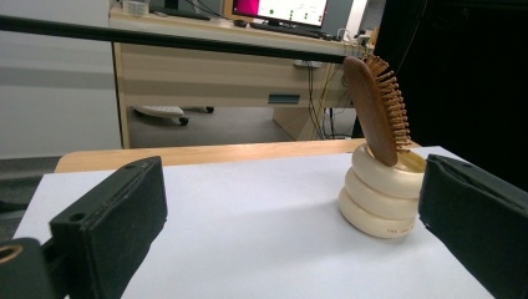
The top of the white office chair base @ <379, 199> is 9.8 centimetres above the work surface.
